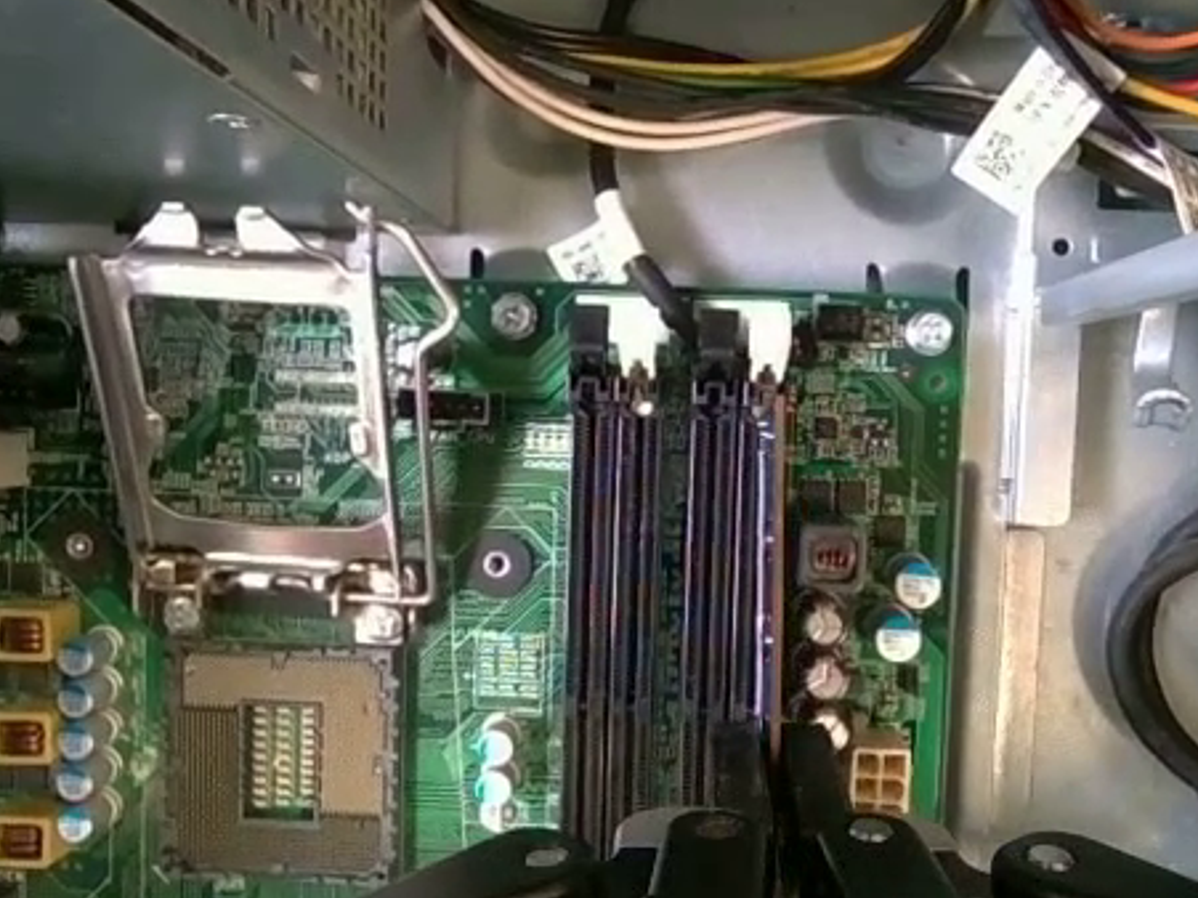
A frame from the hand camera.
Query: Let's figure out how wide the empty processor socket at <274, 750> is. Give it in cm. Digits only.
Result: 3.9
Query: Distance of the empty processor socket at <274, 750> from the lens (cm)? Digits only.
Result: 18.8
